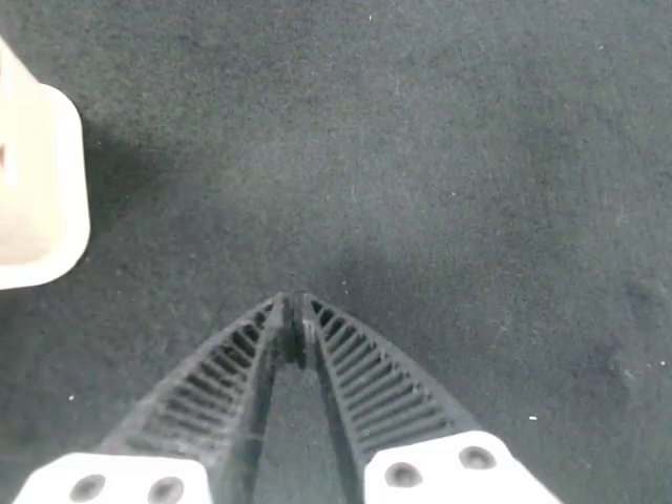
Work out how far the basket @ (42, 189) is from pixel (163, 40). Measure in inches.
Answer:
That's roughly 2.8 inches.
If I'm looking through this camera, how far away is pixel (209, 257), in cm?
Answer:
I'd say 16.7 centimetres.
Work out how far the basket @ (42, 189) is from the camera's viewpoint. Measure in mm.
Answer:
I'd estimate 162 millimetres.
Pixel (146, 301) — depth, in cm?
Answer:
It's about 16.2 centimetres away.
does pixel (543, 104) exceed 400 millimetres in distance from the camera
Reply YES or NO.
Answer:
NO.
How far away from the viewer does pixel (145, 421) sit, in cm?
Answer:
The depth is 8.9 centimetres.
